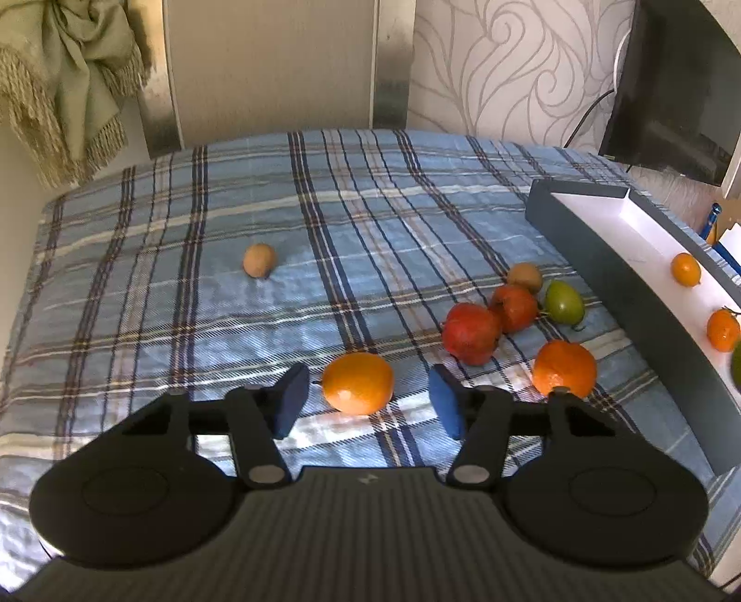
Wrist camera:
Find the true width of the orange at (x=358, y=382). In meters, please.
It's about 0.035 m across.
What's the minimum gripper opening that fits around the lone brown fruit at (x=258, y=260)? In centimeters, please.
Around 2.4 cm across.
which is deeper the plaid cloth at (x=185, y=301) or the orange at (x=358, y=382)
The plaid cloth is the more distant one.
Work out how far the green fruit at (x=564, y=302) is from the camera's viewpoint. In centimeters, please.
Around 20.3 cm.
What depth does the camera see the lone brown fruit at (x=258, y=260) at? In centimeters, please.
Approximately 22.6 cm.
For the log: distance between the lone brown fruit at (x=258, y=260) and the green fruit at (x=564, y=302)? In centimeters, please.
~20.7 cm
